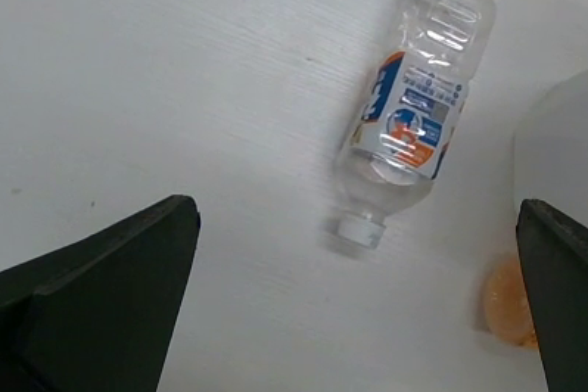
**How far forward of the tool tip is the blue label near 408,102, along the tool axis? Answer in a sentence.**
The remaining forward travel before the fingers are even with the blue label near 408,102 is 18 centimetres.

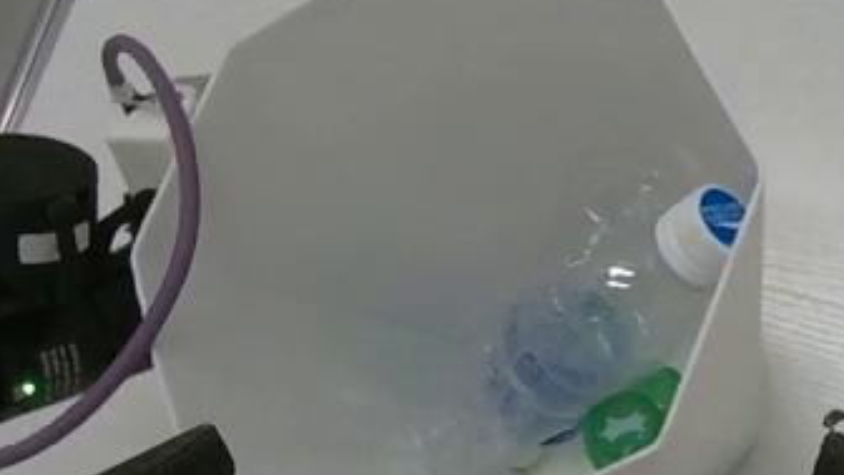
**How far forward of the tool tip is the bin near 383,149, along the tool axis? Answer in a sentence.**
The remaining forward travel before the fingers are even with the bin near 383,149 is 25 centimetres.

